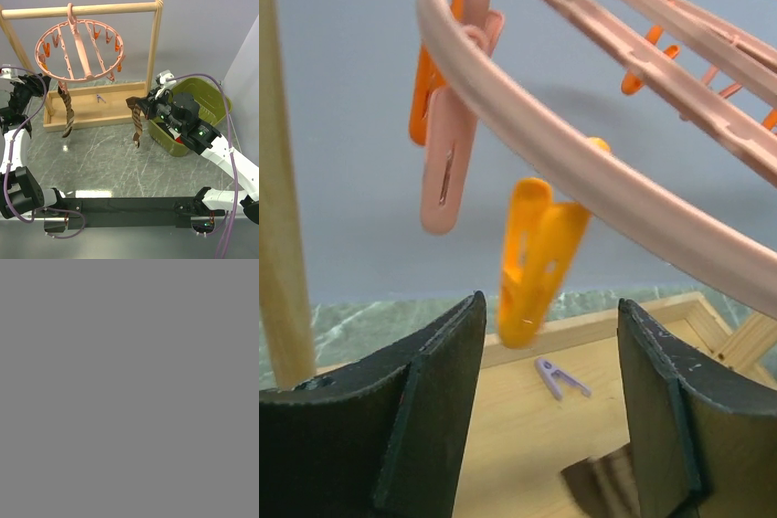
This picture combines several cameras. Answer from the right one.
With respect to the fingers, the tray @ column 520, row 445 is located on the left.
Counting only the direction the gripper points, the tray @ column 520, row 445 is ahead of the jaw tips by 5.6 cm.
